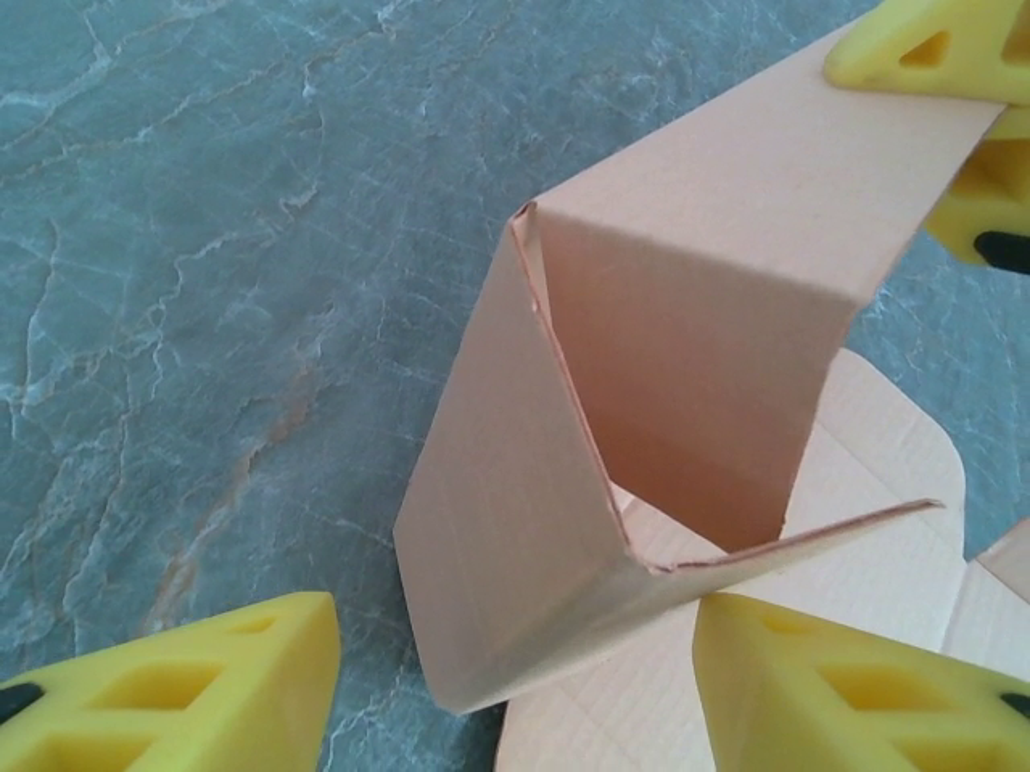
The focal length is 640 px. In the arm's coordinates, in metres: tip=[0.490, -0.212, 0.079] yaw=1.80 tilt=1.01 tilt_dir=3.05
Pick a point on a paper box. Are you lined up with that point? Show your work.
Paper box: at (676, 320)
Where the gripper would land if lowered straight down: (515, 621)
Offset right in the picture ≈ 0.000 m
Offset up in the picture ≈ 0.026 m
Picture right, in the arm's axes = (cos(yaw), sin(yaw)) = (cos(1.80), sin(1.80)) = (-0.227, 0.974)
Picture up, in the arm's axes = (-sin(yaw), cos(yaw)) = (-0.974, -0.227)
Move = offset right × picture right + offset up × picture up = 0.000 × (-0.227, 0.974) + 0.026 × (-0.974, -0.227) = (-0.025, -0.006) m
Goal = tip + move = (0.490, -0.212) + (-0.025, -0.006) = (0.465, -0.218) m
Length of the move = √((-0.025)² + (-0.006)²) = 0.026 m
Lined up (within 0.02 m)? 0.026 ≥ 0.02, so no
